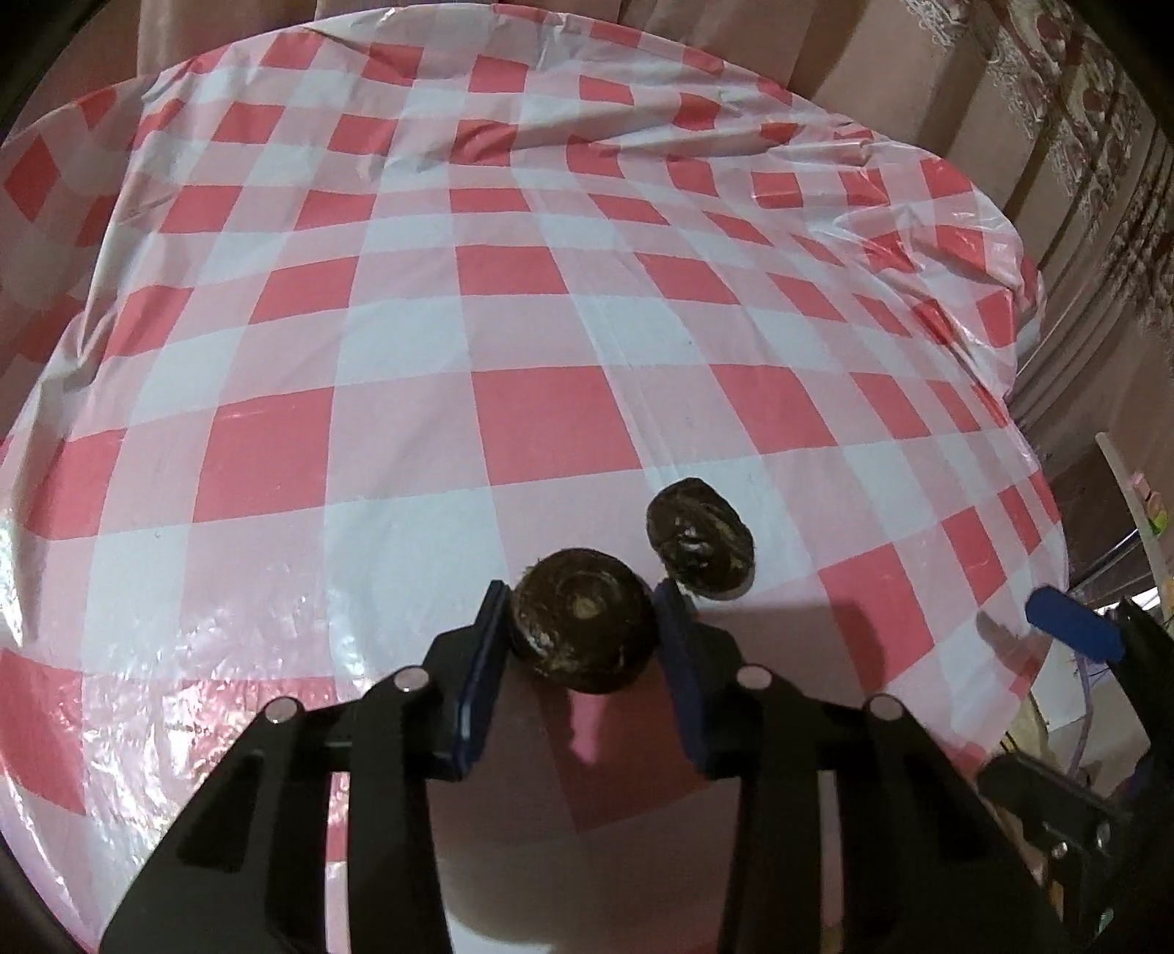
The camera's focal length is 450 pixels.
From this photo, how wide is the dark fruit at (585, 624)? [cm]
3.7cm
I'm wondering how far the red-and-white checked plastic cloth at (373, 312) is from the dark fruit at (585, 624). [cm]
17.2cm
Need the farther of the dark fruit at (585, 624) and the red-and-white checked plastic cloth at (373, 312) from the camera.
the red-and-white checked plastic cloth
